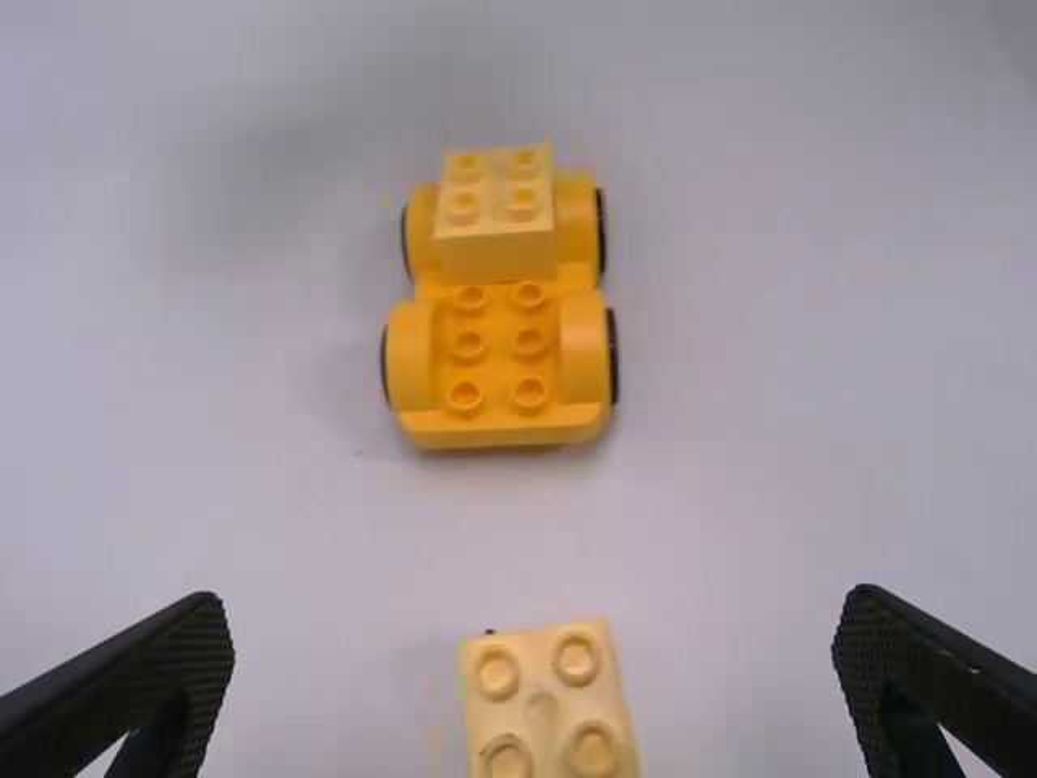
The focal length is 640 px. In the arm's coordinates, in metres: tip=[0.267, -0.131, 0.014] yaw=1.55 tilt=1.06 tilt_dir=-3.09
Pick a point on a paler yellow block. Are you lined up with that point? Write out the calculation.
Paler yellow block: at (545, 709)
Spot straight below the gripper: (561, 669)
Error right in the picture ≈ -0.003 m
Error up in the picture ≈ -0.007 m
Picture right, in the arm's axes = (cos(yaw), sin(yaw)) = (cos(1.55), sin(1.55)) = (0.021, 1.000)
Picture up, in the arm's axes = (-sin(yaw), cos(yaw)) = (-1.000, 0.021)
Move = error right × picture right + error up × picture up = -0.003 × (0.021, 1.000) + (-0.007) × (-1.000, 0.021) = (0.007, -0.003) m
Goal = tip + move = (0.267, -0.131) + (0.007, -0.003) = (0.274, -0.134) m
Distance to move = √(0.007² + (-0.003)²) = 0.008 m
Lined up (within 0.02 m)? 0.008 < 0.02, so yes
